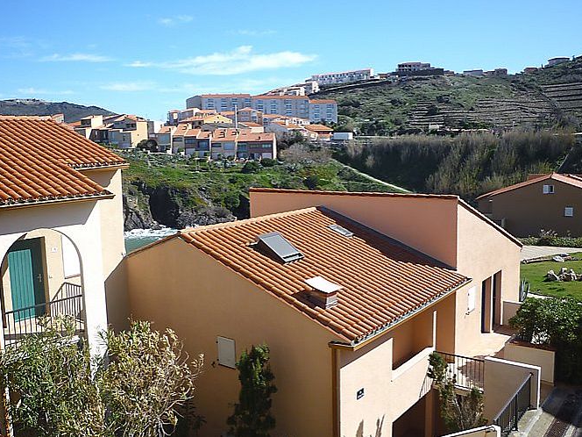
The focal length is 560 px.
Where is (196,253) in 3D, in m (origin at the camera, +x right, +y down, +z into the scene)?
(-2.09, 0.77, 12.57)

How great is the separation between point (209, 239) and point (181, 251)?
2.22 feet

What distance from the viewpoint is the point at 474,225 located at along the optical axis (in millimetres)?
16131

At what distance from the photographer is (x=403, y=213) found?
15848 mm

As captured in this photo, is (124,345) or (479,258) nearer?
(124,345)

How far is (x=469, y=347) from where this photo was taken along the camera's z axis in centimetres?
1593

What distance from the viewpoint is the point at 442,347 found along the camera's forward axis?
15.2 m

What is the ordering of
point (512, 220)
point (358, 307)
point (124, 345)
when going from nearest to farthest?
point (124, 345), point (358, 307), point (512, 220)

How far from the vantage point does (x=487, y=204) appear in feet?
172

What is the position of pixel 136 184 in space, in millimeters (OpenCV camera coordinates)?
(-21729, -4736, 79563)

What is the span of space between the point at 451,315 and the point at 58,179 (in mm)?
10160

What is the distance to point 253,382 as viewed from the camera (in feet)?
34.9

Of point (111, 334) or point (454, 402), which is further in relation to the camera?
point (454, 402)

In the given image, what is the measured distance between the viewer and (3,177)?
10.6 m

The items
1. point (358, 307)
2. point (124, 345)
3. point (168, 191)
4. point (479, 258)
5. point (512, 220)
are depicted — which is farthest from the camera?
point (168, 191)

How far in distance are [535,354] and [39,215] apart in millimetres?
11429

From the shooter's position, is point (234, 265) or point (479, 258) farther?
point (479, 258)

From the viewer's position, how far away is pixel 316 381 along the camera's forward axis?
10689 mm

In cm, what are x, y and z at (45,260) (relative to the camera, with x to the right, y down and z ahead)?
(-591, 100, 1365)

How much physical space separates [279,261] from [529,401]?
6.22 meters

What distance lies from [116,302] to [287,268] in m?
4.63

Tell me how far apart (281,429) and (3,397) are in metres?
5.17

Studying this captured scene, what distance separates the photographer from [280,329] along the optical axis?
11.2 m
